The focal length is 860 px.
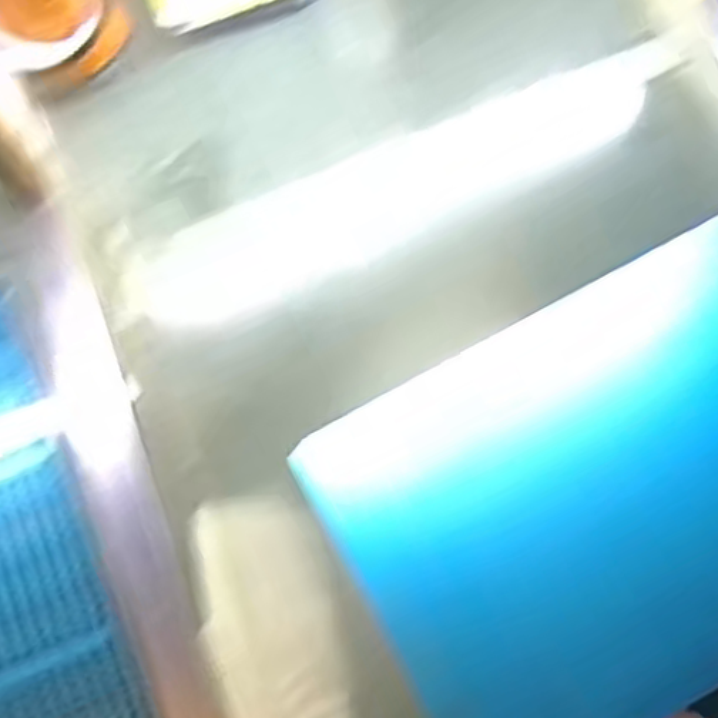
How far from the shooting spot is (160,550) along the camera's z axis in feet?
1.743

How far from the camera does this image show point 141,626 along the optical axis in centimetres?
51.3

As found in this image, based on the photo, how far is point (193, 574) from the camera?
52.5 cm

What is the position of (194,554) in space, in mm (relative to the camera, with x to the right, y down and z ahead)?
(-99, 120, 530)

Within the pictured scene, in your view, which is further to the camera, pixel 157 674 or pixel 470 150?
pixel 470 150

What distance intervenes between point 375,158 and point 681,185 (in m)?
0.218

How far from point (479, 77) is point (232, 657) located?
444 mm

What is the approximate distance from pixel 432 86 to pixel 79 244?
275mm

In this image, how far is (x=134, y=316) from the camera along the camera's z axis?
608 millimetres

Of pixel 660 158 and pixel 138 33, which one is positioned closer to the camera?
pixel 660 158

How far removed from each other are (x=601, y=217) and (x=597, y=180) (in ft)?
0.086

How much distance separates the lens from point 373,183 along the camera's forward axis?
25.58 inches

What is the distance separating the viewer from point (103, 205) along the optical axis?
65.0cm

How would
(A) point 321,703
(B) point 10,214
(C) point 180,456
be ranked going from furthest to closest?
(B) point 10,214, (C) point 180,456, (A) point 321,703

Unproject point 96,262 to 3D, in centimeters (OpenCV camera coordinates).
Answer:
(-17.6, -6.2, 63.1)

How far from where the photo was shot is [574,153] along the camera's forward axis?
626 millimetres

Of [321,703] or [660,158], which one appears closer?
[321,703]

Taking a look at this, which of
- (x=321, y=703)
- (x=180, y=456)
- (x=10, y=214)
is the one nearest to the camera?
(x=321, y=703)

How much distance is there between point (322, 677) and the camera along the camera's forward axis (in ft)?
1.636

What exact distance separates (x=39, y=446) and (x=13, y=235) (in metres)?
0.160

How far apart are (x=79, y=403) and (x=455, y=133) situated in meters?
0.318

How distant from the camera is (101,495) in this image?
550 mm

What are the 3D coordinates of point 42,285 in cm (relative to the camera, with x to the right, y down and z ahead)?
(-20.7, -4.5, 61.7)
